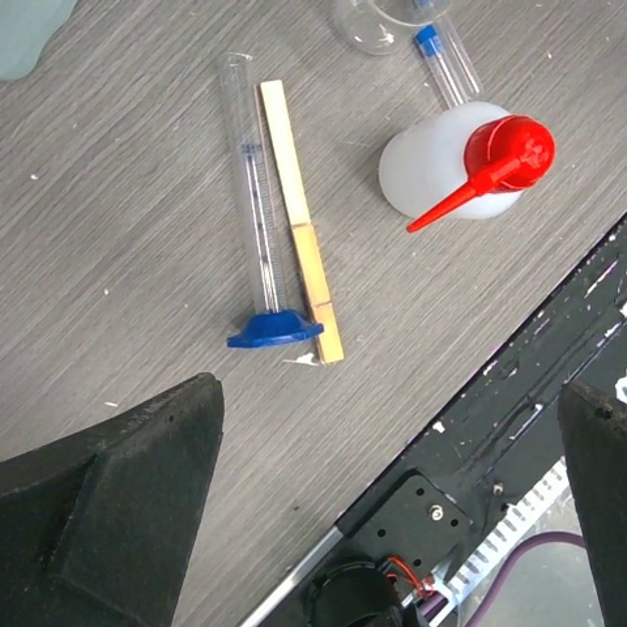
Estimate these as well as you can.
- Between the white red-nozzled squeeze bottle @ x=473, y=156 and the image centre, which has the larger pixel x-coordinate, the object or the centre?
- the object
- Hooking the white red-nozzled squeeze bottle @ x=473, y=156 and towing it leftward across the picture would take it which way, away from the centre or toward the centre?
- toward the centre
